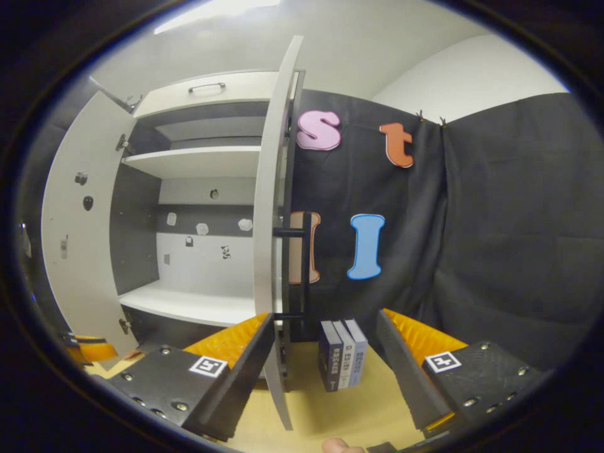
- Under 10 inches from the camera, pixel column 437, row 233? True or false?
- False
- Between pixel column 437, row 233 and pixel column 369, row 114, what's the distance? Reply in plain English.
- Measured point to point, pixel column 437, row 233 and pixel column 369, row 114 are 27.2 inches apart.
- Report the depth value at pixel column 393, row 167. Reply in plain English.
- Looking through the camera, pixel column 393, row 167 is about 29.4 inches away.
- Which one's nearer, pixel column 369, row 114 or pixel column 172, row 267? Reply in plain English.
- Of pixel column 369, row 114 and pixel column 172, row 267, nearest the camera position is pixel column 172, row 267.
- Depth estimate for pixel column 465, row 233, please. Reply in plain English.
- The z-distance from the camera to pixel column 465, row 233 is 23.5 inches.
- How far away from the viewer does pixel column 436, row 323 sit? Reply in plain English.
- The camera sees pixel column 436, row 323 at a depth of 26.3 inches.
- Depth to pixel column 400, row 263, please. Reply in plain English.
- Measured from the camera, pixel column 400, row 263 is 28.9 inches away.
